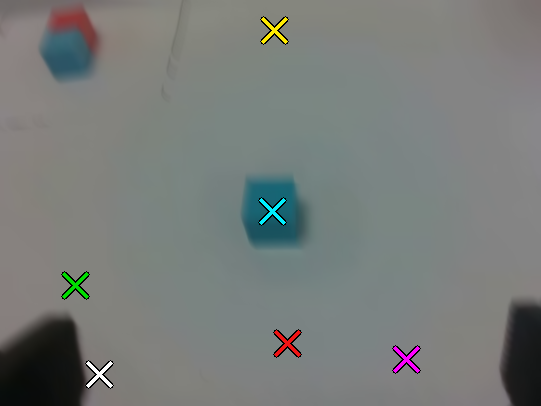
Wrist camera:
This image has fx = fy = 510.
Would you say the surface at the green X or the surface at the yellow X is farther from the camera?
The surface at the yellow X
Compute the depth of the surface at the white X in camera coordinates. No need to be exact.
38cm
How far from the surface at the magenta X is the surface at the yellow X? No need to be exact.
43cm
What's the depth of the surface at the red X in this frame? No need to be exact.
38cm
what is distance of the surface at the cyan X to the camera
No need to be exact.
40cm
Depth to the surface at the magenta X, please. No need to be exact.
37cm
